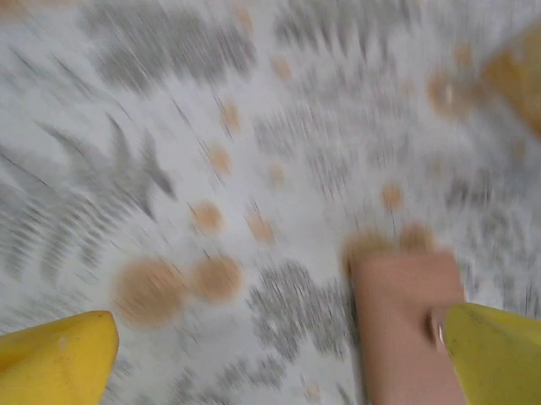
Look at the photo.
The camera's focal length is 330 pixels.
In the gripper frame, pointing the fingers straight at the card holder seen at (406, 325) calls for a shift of 8.0 cm right and 8.5 cm down.
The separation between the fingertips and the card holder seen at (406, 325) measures 14.2 cm.
